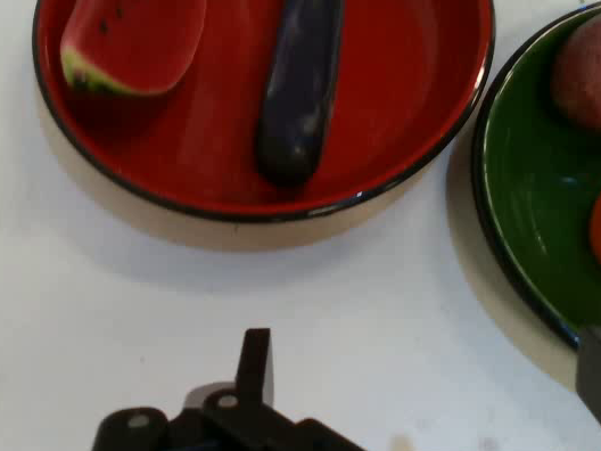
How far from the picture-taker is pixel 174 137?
37.7 centimetres

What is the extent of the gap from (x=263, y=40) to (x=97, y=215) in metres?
0.139

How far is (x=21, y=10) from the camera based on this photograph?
16.48 inches

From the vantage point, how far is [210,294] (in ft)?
1.132

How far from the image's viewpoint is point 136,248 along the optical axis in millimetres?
356

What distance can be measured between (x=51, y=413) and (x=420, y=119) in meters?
0.237

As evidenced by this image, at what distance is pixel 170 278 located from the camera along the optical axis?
34.9 cm

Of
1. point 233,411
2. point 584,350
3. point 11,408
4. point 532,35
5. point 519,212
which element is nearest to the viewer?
point 233,411

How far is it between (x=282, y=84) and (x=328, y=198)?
0.064 m

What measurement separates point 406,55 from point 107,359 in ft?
0.761

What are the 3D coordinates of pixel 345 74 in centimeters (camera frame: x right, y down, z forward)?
(2.5, -8.6, 39.1)

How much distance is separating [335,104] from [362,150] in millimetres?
33

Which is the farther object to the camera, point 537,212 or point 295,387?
point 537,212

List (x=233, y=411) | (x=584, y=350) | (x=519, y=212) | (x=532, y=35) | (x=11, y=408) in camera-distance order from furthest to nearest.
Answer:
(x=532, y=35)
(x=519, y=212)
(x=11, y=408)
(x=584, y=350)
(x=233, y=411)

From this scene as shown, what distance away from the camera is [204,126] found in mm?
379

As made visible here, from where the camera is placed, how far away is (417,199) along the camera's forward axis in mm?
364

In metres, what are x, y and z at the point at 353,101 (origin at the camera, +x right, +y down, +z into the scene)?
(0.029, -0.069, 0.384)

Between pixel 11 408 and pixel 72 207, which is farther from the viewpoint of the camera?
pixel 72 207

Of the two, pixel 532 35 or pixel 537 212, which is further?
pixel 532 35

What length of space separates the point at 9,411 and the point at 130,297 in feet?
0.246

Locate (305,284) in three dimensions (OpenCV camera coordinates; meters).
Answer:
(0.003, 0.030, 0.346)

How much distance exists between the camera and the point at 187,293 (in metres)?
0.346

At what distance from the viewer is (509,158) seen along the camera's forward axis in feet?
1.179
